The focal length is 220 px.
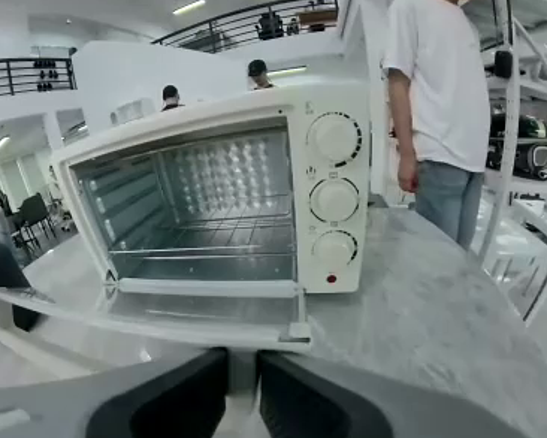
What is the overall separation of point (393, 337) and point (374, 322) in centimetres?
3.1

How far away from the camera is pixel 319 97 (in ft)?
0.66

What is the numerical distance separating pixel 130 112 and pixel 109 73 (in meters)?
0.96

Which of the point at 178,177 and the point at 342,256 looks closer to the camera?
the point at 342,256

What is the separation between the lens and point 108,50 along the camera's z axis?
315.6 cm

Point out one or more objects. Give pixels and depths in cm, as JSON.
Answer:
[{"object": "oven", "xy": [220, 184], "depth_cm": 49.8}]

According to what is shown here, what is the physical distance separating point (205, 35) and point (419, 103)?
5.66 meters

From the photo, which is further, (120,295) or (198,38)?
(198,38)

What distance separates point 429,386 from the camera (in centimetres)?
17.4

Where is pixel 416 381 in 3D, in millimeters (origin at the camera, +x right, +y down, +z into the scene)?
(152, 162, 182)

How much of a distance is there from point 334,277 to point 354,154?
15.5 cm

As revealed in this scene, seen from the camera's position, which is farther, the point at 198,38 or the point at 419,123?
the point at 198,38

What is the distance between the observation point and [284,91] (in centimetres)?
20.0

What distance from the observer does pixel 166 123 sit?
218mm

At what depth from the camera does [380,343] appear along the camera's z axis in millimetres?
235

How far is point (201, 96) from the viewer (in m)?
3.50

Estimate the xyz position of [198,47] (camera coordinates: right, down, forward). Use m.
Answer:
(-1.637, -4.046, 4.468)

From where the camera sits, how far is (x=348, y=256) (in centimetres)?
26.7
